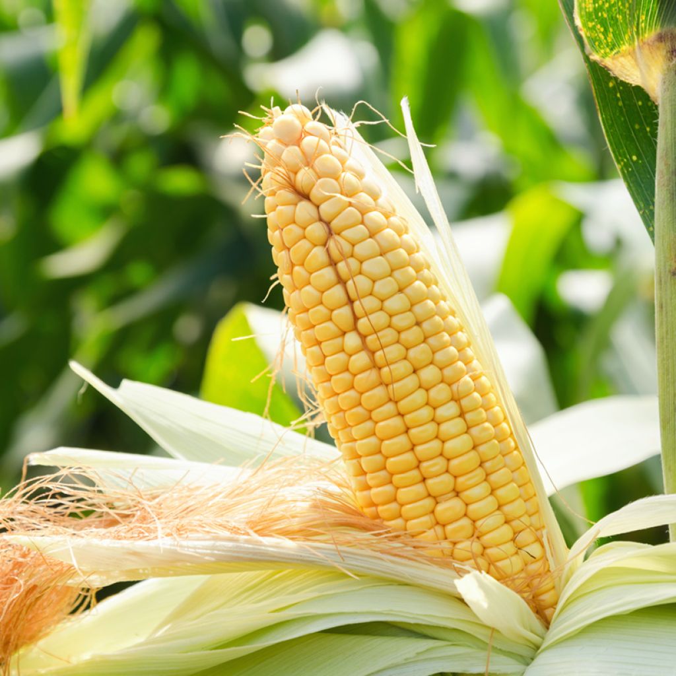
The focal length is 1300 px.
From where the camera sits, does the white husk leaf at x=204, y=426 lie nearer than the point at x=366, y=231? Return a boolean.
False
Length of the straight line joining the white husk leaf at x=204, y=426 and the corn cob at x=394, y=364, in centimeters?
9.5 cm.
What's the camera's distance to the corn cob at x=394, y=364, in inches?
15.6 in.
